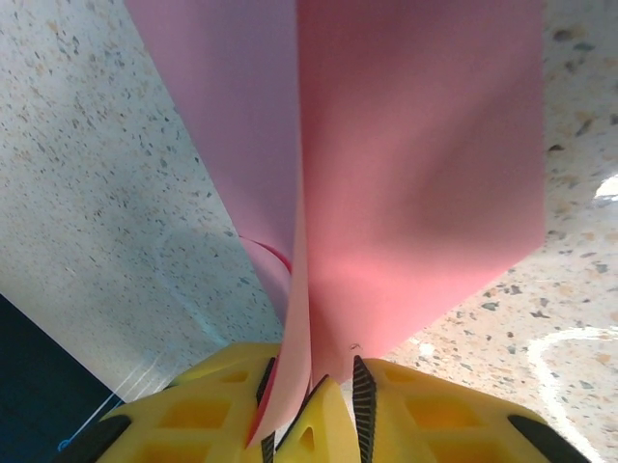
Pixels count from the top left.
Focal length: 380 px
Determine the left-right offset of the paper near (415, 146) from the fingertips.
It comes to 2.1cm right.

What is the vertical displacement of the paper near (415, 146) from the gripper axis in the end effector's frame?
Moving 5.3cm up aligns it.

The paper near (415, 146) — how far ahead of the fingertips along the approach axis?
Around 1.4cm forward.

